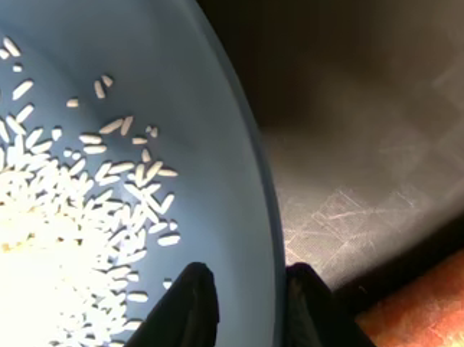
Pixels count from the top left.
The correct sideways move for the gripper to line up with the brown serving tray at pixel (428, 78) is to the right.
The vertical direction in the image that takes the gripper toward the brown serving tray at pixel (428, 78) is up.
